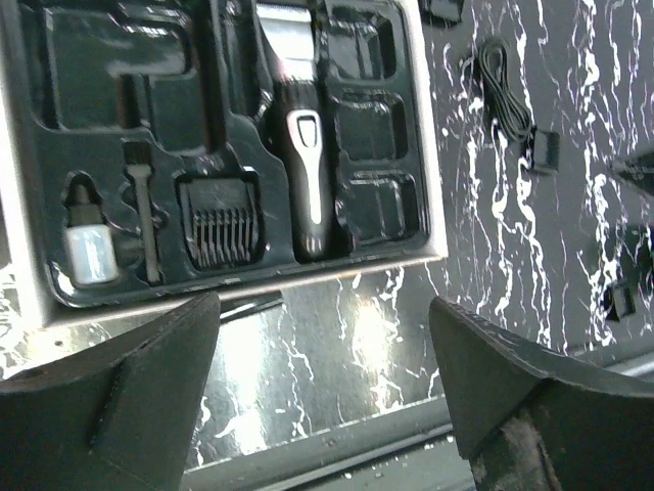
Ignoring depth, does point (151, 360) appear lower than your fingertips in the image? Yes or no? Yes
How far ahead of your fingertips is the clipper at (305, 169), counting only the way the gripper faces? 13.6 cm
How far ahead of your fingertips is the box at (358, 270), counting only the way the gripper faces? 8.9 cm
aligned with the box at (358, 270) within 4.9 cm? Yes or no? No
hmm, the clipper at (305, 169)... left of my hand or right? Left
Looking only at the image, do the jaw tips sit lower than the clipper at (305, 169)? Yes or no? Yes
